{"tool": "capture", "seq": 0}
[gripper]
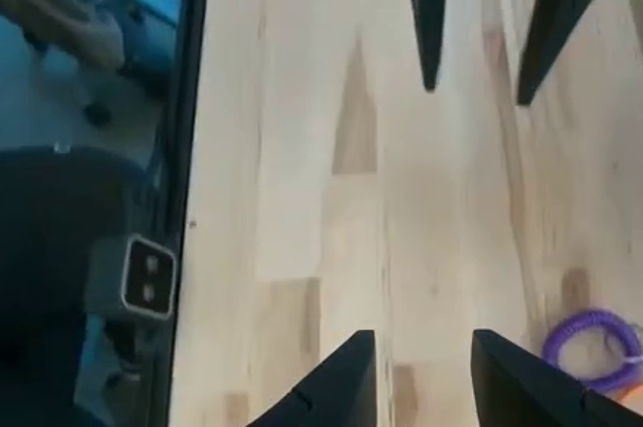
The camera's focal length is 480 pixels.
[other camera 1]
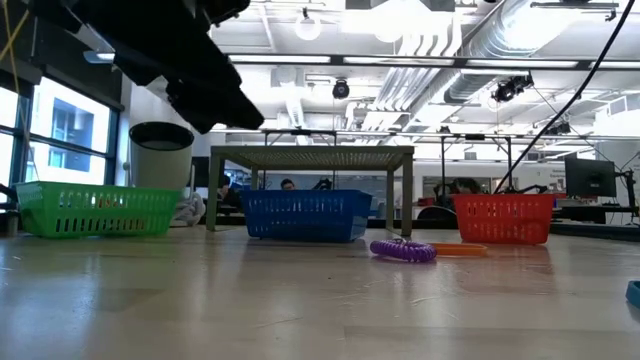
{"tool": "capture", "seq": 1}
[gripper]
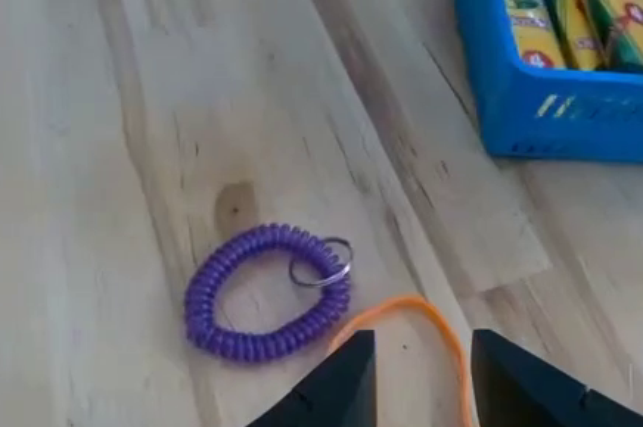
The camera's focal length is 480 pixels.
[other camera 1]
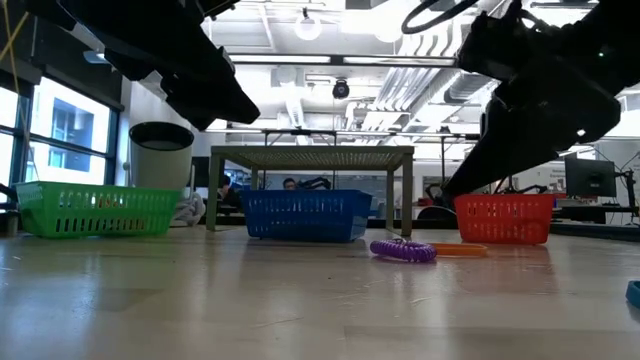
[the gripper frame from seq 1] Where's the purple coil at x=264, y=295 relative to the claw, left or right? Left.
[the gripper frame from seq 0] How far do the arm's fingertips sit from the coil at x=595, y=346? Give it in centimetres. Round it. Roughly 20 cm.
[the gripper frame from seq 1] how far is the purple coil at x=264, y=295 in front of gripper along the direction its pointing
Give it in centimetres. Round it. Roughly 6 cm.
